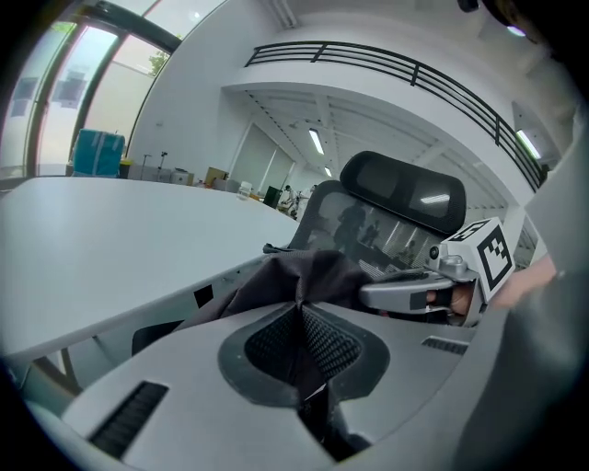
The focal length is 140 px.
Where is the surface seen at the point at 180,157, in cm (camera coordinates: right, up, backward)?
(-212.2, 145.2, -195.9)

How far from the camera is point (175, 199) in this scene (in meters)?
0.368

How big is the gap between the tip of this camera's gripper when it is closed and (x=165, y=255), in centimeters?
23.4

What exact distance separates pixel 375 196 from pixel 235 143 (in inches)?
142.60

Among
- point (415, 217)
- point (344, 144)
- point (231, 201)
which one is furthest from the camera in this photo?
point (344, 144)

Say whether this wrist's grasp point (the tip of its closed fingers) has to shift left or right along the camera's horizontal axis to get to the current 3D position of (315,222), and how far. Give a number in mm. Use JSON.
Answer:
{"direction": "right", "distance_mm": 58}

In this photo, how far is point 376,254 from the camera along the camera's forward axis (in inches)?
13.72

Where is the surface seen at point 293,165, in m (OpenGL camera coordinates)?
(-0.064, 2.595, -4.793)

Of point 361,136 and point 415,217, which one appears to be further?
point 361,136

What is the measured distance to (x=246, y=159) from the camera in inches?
132.99

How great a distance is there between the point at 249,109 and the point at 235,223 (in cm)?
371.0

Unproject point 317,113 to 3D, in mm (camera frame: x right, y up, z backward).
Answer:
(437, 2408, -2206)

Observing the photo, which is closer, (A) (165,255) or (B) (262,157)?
(A) (165,255)

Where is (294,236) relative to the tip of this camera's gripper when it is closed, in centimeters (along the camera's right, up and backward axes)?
(-0.8, 4.9, -34.9)

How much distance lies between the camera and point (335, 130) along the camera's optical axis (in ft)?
8.349

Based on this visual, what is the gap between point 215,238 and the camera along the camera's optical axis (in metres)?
0.296

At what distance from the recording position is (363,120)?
1.833m

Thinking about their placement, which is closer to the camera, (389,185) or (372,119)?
(389,185)

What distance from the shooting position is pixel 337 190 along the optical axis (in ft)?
1.423

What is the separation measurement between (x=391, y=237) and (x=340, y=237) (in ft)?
0.480

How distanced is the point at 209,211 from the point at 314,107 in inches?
113.93

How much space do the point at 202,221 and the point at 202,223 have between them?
0.042ft

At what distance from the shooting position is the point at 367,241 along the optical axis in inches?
14.48

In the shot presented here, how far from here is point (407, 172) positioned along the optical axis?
1.007ft

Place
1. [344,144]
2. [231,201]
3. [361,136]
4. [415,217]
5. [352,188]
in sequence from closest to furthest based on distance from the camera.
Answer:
[415,217] → [352,188] → [231,201] → [361,136] → [344,144]

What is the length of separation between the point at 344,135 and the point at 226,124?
248.8cm
